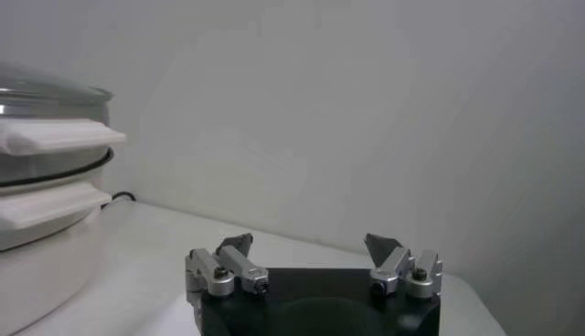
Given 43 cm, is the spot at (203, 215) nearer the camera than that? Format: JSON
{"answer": false}
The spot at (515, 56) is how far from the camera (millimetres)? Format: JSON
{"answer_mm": 447}
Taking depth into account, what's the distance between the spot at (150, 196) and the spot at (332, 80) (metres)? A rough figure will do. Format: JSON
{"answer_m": 0.42}
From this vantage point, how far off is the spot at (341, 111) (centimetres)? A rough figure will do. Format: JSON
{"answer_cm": 51}
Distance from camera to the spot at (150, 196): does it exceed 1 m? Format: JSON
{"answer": false}
